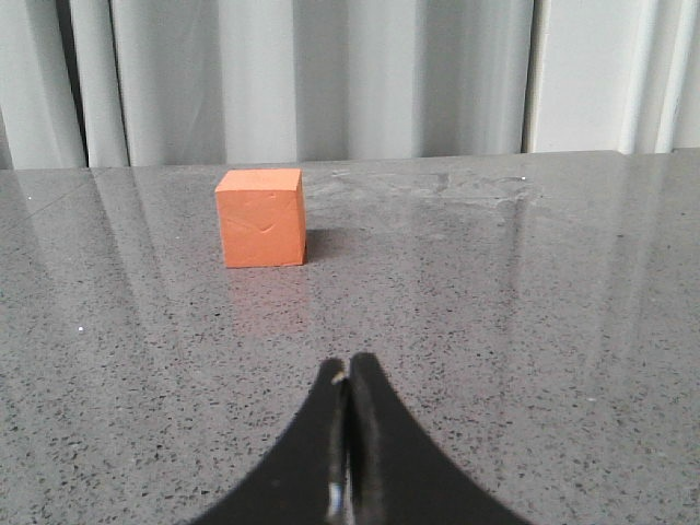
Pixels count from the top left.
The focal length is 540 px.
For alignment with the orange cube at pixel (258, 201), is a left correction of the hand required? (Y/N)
Y

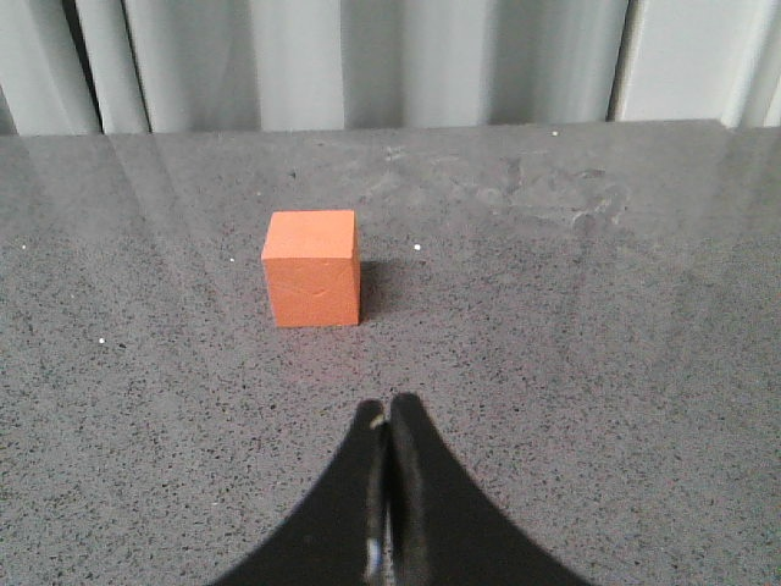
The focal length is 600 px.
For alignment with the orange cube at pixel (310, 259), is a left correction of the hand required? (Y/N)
Y

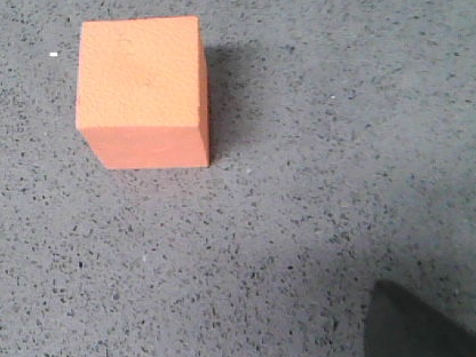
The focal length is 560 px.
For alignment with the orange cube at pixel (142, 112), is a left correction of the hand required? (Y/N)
Y

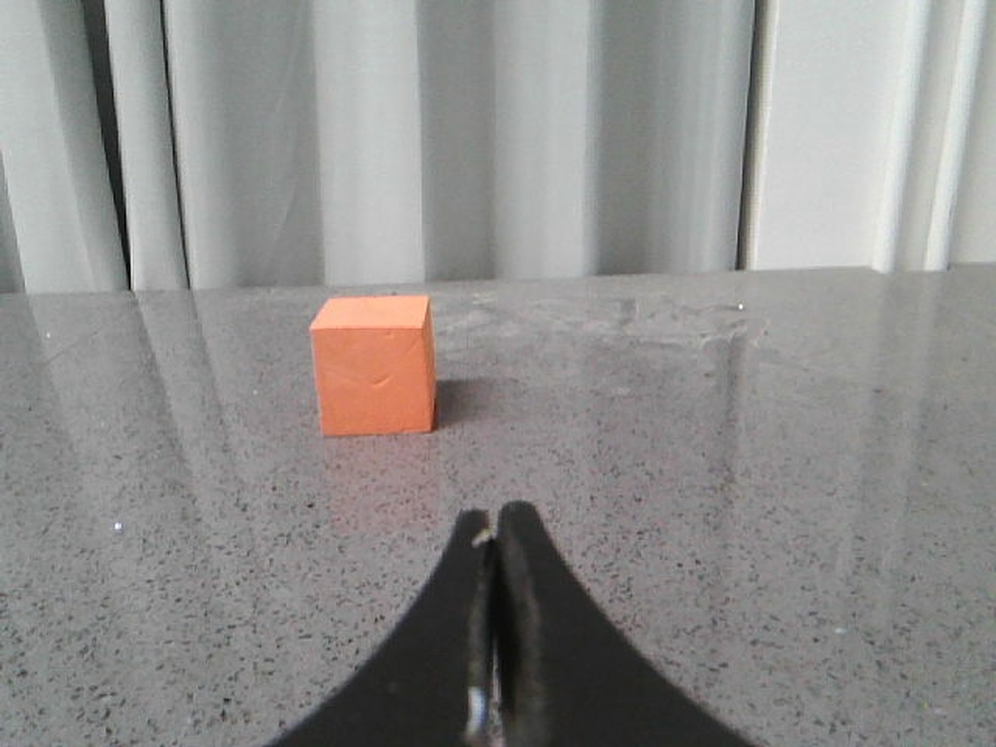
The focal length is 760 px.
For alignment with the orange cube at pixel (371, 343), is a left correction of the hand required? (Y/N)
Y

